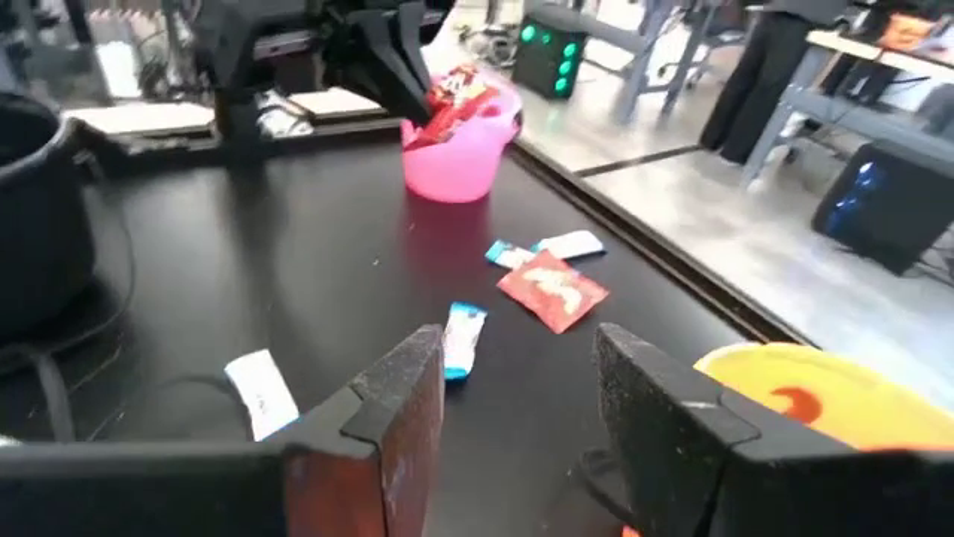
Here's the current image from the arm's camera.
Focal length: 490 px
Distance from the claw tips to the red packet at (544,284) is estimated at 38 cm.
